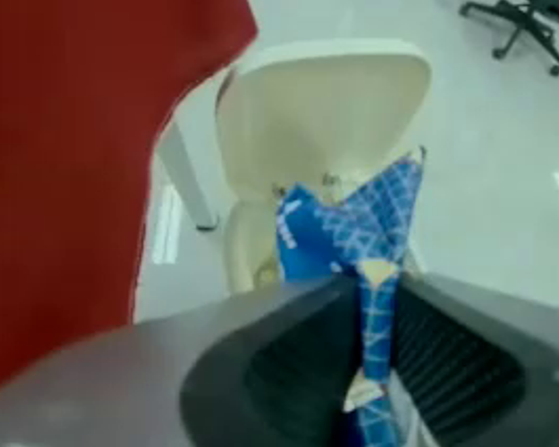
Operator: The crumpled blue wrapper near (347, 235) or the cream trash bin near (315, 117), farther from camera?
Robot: The cream trash bin.
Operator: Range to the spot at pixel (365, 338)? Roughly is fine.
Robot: Approximately 111mm.
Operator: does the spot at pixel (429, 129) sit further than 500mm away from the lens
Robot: Yes.
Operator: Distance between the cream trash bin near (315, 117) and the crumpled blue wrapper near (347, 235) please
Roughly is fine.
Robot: Approximately 173mm.
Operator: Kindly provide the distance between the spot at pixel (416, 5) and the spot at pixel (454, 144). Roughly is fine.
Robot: Approximately 930mm.
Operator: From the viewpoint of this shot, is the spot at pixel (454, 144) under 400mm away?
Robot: No.
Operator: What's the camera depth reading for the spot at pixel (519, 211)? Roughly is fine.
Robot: Approximately 853mm.
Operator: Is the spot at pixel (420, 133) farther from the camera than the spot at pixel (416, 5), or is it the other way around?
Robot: The spot at pixel (416, 5).
